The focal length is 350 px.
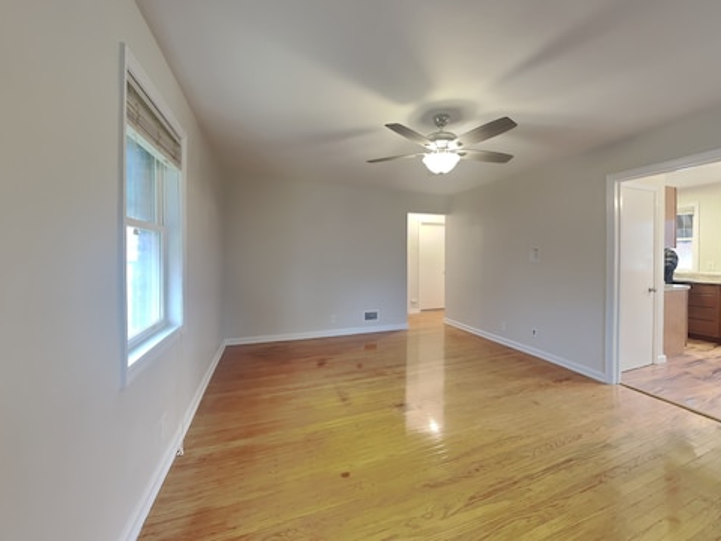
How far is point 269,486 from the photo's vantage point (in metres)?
2.00

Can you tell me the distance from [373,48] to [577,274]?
124 inches

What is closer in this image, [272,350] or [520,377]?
[520,377]

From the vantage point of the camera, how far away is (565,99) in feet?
7.69

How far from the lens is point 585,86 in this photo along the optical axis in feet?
7.06

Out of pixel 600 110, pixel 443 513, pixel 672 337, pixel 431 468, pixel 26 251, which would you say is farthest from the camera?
pixel 672 337

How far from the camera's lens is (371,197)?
224 inches

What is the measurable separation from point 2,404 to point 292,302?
4.46 metres

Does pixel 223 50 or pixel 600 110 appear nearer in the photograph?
pixel 223 50

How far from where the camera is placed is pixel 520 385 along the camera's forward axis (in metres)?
3.35

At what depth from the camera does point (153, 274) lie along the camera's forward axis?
2348 mm

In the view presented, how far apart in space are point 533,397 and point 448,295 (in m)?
3.32

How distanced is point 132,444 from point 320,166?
11.2 feet

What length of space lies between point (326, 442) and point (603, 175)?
3515mm

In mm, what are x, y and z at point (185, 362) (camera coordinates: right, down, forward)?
(-1272, 682, 2715)

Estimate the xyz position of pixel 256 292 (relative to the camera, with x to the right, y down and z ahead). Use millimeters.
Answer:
(-1473, 315, 5228)

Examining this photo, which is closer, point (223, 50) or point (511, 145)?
point (223, 50)

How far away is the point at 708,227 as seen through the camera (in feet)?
16.6

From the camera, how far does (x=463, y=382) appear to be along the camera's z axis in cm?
349

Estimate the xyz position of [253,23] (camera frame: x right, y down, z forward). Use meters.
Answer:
(-0.50, -1.19, 1.74)

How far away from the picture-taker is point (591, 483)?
1879mm

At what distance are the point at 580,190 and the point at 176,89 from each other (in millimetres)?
3751

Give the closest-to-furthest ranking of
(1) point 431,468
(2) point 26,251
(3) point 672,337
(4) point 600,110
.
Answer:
(2) point 26,251
(1) point 431,468
(4) point 600,110
(3) point 672,337
